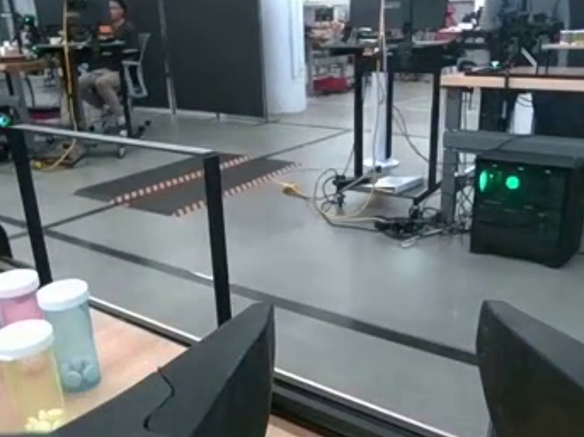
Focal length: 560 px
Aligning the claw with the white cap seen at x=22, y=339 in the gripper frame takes 16 centimeters left and 9 centimeters down.
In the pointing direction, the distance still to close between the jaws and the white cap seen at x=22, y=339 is 13 centimeters.
